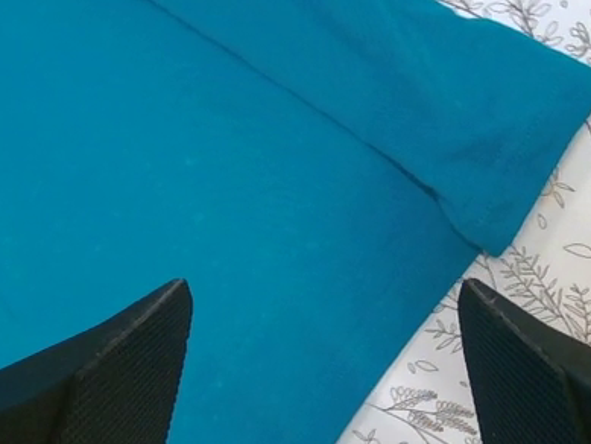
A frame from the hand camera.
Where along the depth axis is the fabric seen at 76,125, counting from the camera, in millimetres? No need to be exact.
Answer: Approx. 314 mm.
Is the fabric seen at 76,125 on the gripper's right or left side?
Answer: Left.
